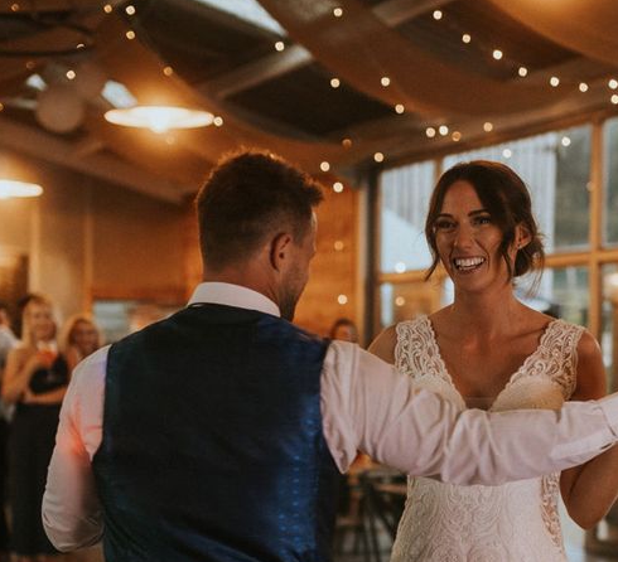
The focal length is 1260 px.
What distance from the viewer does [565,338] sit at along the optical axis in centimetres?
239

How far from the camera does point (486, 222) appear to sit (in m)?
2.39

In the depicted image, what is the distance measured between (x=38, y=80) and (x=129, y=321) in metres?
4.11

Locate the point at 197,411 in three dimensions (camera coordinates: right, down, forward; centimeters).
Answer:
(-15, 17, 168)

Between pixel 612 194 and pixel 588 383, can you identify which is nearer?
pixel 588 383

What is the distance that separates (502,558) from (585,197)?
7.77 m

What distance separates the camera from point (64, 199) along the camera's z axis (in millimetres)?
16216

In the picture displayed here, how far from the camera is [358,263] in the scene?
12940mm

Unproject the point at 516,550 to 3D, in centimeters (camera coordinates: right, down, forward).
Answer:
(37, 48, 225)

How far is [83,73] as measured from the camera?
9.17m

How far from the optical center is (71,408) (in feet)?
5.91

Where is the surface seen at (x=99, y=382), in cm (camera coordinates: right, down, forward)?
(-29, 14, 177)

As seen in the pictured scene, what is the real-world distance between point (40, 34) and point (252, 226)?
19.5 feet

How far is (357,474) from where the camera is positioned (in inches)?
302

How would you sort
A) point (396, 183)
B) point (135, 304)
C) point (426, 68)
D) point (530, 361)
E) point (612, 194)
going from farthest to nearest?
point (135, 304)
point (396, 183)
point (612, 194)
point (426, 68)
point (530, 361)

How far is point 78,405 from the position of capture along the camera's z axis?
70.2 inches

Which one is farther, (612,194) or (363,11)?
(612,194)

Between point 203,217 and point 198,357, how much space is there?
22 centimetres

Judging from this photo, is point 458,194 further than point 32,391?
No

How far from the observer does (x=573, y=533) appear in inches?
385

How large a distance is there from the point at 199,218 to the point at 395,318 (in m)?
10.8

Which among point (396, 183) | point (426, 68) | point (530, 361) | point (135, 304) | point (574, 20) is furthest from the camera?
point (135, 304)

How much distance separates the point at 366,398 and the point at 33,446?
5937 mm
